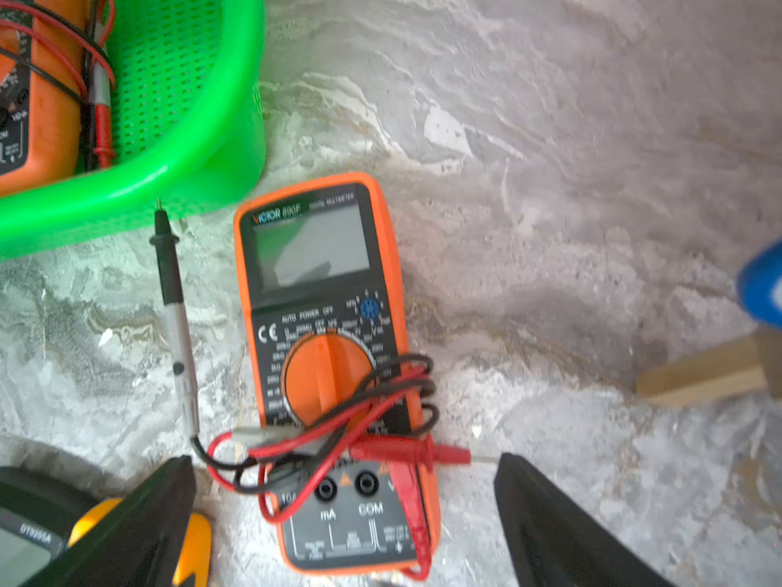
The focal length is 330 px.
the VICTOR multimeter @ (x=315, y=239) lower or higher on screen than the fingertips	higher
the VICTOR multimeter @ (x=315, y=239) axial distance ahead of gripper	91 millimeters
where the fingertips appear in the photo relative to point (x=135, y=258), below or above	below
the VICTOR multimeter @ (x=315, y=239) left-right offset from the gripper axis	left: 17 millimeters
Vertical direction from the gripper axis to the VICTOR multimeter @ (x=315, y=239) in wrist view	up
